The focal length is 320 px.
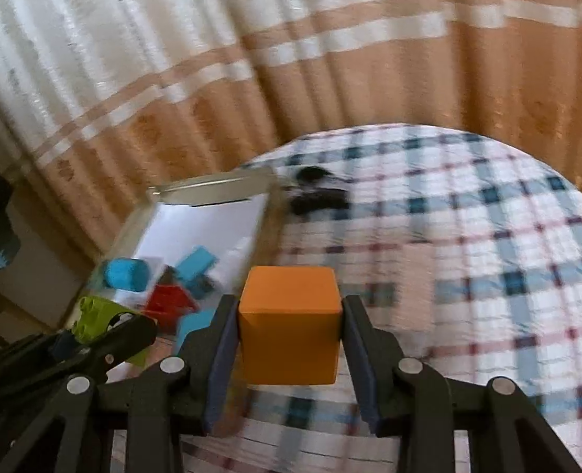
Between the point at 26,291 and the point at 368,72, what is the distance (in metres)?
1.477

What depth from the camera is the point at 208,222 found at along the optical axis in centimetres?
40.1

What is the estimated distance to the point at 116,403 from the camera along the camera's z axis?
65mm

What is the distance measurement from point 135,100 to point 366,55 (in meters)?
0.495

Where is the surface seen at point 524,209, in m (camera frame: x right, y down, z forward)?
(0.228, -0.023, 0.253)

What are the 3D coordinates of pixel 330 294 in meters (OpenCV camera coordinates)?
(0.015, 0.022, 0.120)

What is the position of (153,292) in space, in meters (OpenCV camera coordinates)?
(-0.129, 0.053, 0.281)

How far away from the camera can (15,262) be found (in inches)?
38.73

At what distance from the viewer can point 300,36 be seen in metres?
0.414

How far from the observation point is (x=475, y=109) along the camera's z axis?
1.426ft

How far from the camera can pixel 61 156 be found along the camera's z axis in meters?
0.769

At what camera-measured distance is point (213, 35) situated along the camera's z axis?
0.436 metres

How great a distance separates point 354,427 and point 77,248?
131.1 cm

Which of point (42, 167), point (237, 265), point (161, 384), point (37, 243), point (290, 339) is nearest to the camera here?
point (161, 384)

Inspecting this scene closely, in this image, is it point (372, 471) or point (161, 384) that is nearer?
point (161, 384)

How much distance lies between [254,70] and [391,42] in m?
0.232

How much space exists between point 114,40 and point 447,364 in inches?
30.08

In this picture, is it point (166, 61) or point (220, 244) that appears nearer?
point (220, 244)

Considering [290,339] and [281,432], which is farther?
[281,432]

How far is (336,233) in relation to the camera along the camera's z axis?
0.331m

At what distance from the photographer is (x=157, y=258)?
0.375 m

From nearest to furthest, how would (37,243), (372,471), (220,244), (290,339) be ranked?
(290,339)
(372,471)
(220,244)
(37,243)
